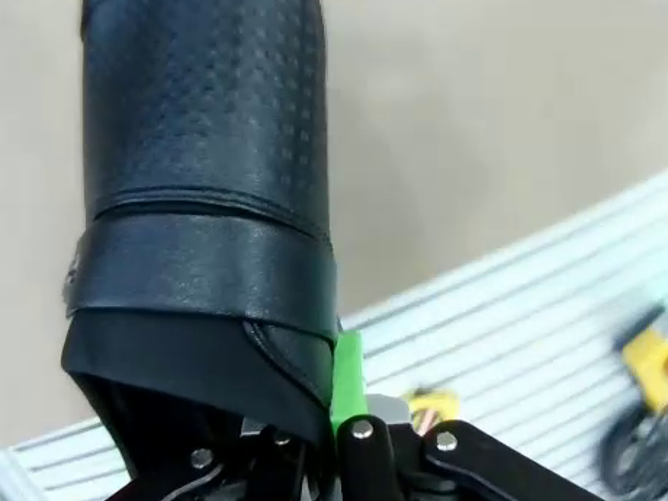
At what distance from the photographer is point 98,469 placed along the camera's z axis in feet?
1.671

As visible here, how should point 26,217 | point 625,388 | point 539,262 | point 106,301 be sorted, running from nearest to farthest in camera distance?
point 106,301 < point 26,217 < point 539,262 < point 625,388

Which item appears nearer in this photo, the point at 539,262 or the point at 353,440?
the point at 353,440

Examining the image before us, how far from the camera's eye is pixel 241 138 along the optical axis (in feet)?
0.356

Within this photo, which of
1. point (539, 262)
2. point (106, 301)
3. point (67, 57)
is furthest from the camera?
point (539, 262)

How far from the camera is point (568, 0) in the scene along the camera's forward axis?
0.898 feet

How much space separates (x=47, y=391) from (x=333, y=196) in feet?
0.796

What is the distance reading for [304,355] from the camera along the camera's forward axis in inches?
4.27

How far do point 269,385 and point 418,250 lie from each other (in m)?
0.223

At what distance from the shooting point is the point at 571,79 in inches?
11.37

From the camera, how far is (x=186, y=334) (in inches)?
3.90

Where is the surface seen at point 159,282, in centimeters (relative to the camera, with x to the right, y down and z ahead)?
(-3.4, 0.6, 9.9)

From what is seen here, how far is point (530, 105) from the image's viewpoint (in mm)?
292

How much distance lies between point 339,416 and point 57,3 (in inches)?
10.95

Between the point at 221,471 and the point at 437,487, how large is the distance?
45 mm

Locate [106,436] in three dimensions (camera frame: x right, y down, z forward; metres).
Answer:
(-0.238, 0.199, 0.499)

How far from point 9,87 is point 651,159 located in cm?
41.4

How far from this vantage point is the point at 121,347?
0.098m

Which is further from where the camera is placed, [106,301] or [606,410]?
[606,410]

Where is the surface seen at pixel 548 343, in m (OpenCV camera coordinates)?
(0.215, 0.095, 0.497)

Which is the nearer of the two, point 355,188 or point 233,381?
point 233,381

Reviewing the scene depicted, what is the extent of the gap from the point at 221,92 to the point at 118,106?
0.025 metres

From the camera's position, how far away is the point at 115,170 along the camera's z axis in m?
0.108
